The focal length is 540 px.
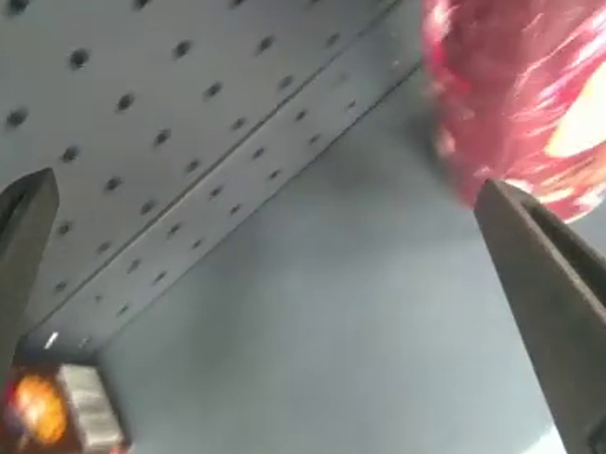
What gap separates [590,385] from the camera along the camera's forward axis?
0.313 ft

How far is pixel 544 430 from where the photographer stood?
21.0cm

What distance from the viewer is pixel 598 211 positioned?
23.2 cm

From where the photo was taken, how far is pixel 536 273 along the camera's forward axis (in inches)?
4.36

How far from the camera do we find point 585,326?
97 millimetres

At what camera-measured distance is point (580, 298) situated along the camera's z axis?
3.85 inches

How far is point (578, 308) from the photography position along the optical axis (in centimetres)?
9.8

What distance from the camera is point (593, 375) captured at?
0.095 metres
